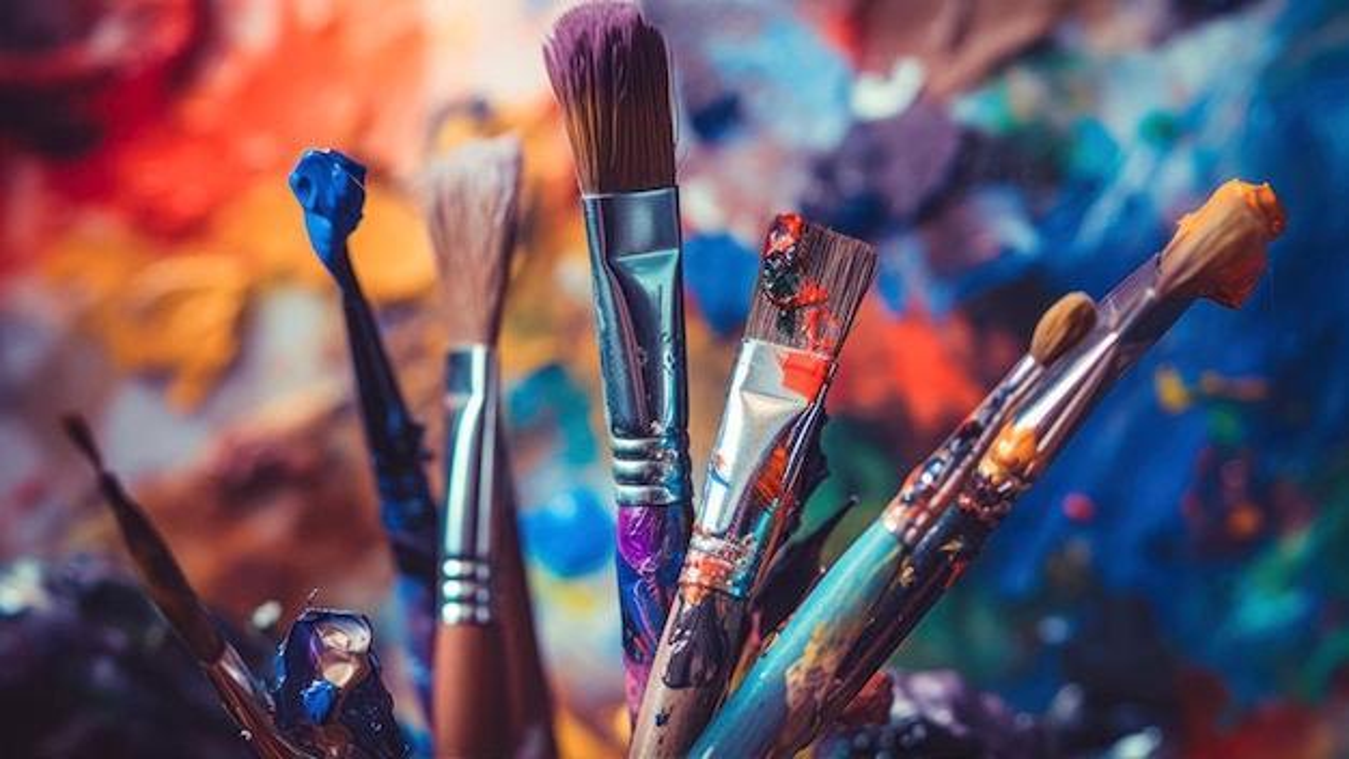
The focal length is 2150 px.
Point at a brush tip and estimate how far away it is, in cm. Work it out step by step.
Position in the image: (809, 285)
Edges: (787, 346), (830, 229)
Size in the image = sqrt((830 - 787)^2 + (346 - 229)^2) = 125 px
Real size ≈ 1.7 cm
Distance from the camera = focal length * real size / size in the image = 2150 * 1.7 / 125 = 29.2 cm
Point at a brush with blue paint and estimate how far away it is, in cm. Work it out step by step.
Position in the image: (376, 397)
Edges: (320, 152), (427, 704)
Size in the image = sqrt((427 - 320)^2 + (704 - 152)^2) = 562 px
Real size ≈ 9.1 cm
Distance from the camera = focal length * real size / size in the image = 2150 * 9.1 / 562 = 34.8 cm
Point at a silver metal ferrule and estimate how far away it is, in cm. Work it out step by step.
Position in the image: (641, 341)
Edges: (630, 192), (654, 505)
Size in the image = sqrt((654 - 630)^2 + (505 - 192)^2) = 314 px
Real size ≈ 4.5 cm
Distance from the camera = focal length * real size / size in the image = 2150 * 4.5 / 314 = 30.8 cm
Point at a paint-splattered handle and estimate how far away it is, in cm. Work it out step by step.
Position in the image: (647, 585)
Edges: (632, 719), (658, 507)
Size in the image = sqrt((658 - 632)^2 + (719 - 507)^2) = 214 px
Real size ≈ 3.0 cm
Distance from the camera = focal length * real size / size in the image = 2150 * 3.0 / 214 = 30.1 cm
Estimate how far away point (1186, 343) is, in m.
0.444
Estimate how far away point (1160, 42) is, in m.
0.444
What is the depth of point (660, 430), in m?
0.305
